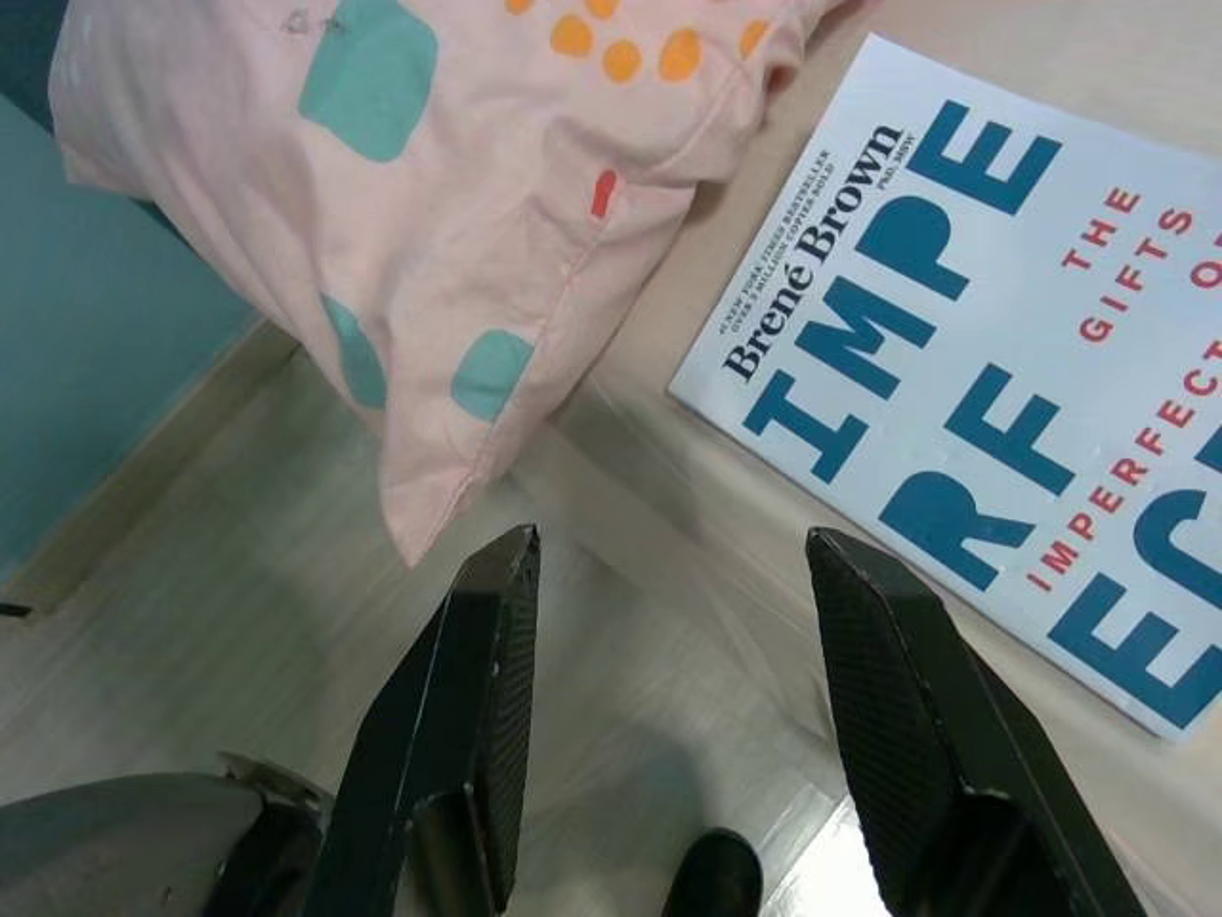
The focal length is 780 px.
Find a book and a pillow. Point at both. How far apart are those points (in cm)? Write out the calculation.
Book: pixel (961, 333), depth ≈ 25.3 cm
Pillow: pixel (443, 186), depth ≈ 25.9 cm
Offset across the image ≈ 17.7 cm
Depth offset = 25.9 - 25.3 = 0.6 cm
Distance = √(offset across the image² + depth offset²) = √(17.7² + 0.6²) = 17.7 cm
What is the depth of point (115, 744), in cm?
82.3
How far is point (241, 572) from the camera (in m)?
0.852
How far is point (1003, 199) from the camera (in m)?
0.250
